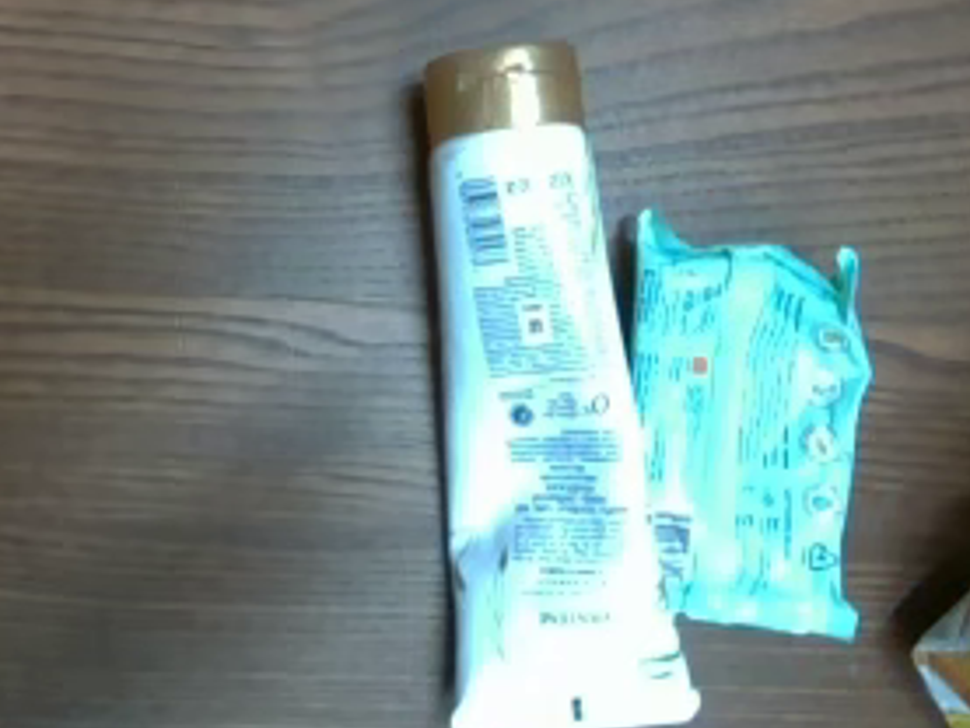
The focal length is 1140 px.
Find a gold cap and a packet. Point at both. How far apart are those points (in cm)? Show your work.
Gold cap: at (495, 89), depth ≈ 33.2 cm
Packet: at (754, 372), depth ≈ 35.6 cm
Difference across the image ≈ 11.8 cm
Depth difference = 35.6 − 33.2 = 2.4 cm
Straight-line distance = √(difference across the image² + depth difference²) = √(11.8² + 2.4²) = 12.0 cm
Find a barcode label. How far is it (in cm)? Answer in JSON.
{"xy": [481, 194], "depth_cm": 33.2}
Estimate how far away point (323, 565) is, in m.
0.364
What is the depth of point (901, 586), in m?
0.388
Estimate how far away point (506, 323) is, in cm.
33.5
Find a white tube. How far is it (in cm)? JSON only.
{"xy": [565, 642], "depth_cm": 34.0}
